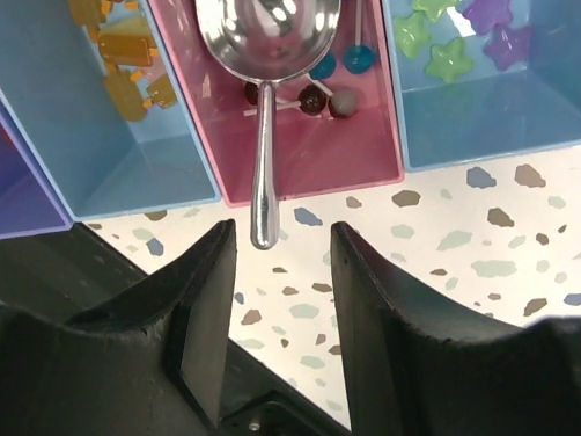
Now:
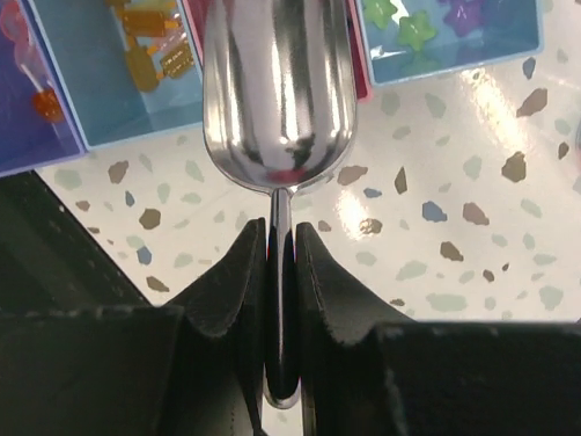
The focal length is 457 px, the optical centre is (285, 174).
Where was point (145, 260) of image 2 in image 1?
[158, 252]
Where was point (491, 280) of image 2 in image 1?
[546, 244]
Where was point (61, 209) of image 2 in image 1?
hidden
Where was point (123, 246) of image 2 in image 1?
[131, 241]
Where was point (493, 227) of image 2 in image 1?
[551, 191]
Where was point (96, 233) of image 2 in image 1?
[100, 230]
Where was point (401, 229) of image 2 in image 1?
[442, 200]
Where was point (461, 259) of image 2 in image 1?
[512, 226]
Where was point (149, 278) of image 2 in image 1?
hidden
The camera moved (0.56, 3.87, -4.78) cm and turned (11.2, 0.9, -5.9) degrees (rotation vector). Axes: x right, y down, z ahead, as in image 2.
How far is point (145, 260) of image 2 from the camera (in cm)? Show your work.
Same point in image 1: (158, 252)
Lens distortion: small
Without the rotation = (158, 252) rotated by (-11.2, -0.9, 5.9) degrees = (131, 334)
Parallax in y = 334 - 260 = 74 px
Pixels from centre = 334 - 174 = 160 px
Depth = (focal length * move down - pixels from centre * move ahead) / parallax = (457 * 3.87 - 160 * (-4.78)) / 74 = (1768.59 - (-764.8)) / 74 = 2533.39 / 74 = 34.2 cm
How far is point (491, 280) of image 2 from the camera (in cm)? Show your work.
Same point in image 1: (546, 244)
Lens distortion: small
Without the rotation = (546, 244) rotated by (-11.2, -0.9, 5.9) degrees = (537, 366)
Parallax in y = 366 - 280 = 86 px
Pixels from centre = 366 - 174 = 192 px
Depth = (focal length * move down - pixels from centre * move ahead) / parallax = (457 * 3.87 - 192 * (-4.78)) / 86 = (1768.59 - (-917.76)) / 86 = 2686.35 / 86 = 31.2 cm
